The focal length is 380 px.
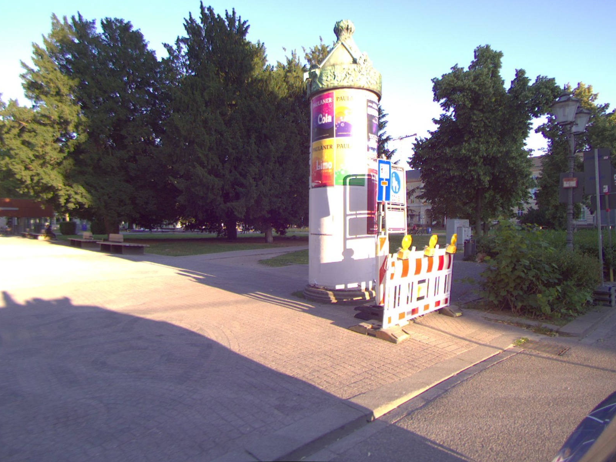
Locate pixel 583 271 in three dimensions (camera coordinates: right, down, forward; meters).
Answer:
(4.75, 0.67, 6.82)

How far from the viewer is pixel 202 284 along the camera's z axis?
27.4 feet

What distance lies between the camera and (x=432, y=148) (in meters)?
27.1

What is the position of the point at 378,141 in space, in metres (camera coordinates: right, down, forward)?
(1.35, -1.66, 7.40)

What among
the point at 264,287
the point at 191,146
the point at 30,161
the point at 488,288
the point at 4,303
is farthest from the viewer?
the point at 30,161

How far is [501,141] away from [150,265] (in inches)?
887

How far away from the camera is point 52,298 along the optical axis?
6541mm

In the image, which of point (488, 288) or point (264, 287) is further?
point (264, 287)

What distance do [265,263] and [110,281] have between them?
5489 millimetres

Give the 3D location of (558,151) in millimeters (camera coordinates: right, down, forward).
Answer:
(25883, -7903, 40528)

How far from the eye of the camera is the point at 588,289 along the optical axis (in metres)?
7.11

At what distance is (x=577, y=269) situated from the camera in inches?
272

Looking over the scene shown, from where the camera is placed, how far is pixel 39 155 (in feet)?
84.6

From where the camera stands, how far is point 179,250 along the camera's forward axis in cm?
1822

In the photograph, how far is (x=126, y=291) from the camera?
24.0ft

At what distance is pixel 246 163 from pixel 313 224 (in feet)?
47.4

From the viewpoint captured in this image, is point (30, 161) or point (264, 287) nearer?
point (264, 287)

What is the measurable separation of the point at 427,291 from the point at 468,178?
1784 cm

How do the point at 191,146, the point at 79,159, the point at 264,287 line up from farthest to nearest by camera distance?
the point at 79,159 > the point at 191,146 > the point at 264,287

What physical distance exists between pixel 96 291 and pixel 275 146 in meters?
14.5

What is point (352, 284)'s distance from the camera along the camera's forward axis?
708 cm

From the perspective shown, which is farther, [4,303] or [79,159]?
[79,159]

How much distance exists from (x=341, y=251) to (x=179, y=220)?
1270 inches
